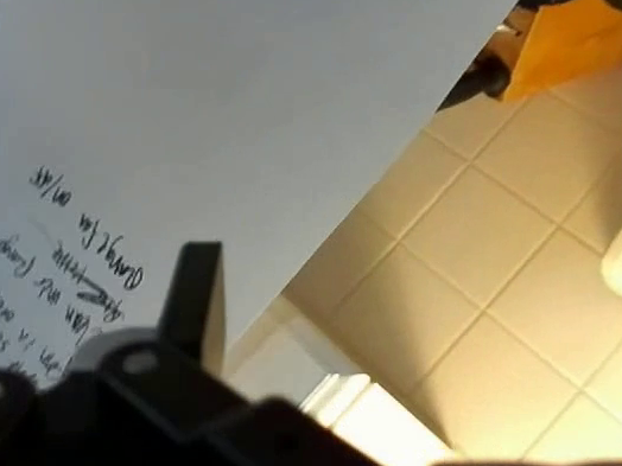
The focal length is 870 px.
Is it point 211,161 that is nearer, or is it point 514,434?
point 211,161

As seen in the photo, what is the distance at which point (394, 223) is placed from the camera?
90.3 centimetres

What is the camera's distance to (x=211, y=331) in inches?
5.28

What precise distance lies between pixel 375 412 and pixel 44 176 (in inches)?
14.63

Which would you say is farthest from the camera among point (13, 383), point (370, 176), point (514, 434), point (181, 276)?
point (514, 434)

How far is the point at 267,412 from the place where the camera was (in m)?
0.098

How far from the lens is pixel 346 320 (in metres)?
0.881

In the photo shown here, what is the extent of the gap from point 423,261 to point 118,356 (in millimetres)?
776

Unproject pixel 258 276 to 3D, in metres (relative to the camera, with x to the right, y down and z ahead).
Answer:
(-0.032, 0.026, 0.534)

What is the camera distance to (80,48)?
0.639m

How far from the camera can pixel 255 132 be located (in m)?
0.562

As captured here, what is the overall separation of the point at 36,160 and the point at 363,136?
24.7 cm

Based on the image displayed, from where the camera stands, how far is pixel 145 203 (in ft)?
1.899

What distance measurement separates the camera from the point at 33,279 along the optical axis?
59.4 centimetres

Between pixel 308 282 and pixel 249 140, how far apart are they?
1.194 feet

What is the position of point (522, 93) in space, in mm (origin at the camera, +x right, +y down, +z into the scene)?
(180, -120, 736)

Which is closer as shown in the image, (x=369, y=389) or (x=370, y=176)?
(x=370, y=176)

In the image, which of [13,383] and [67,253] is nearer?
[13,383]

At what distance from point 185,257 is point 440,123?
0.805m

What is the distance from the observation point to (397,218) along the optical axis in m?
0.904

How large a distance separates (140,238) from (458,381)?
383 millimetres

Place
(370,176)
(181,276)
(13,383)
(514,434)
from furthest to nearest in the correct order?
1. (514,434)
2. (370,176)
3. (181,276)
4. (13,383)

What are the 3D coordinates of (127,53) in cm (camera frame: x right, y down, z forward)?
(-13.3, -13.0, 62.2)
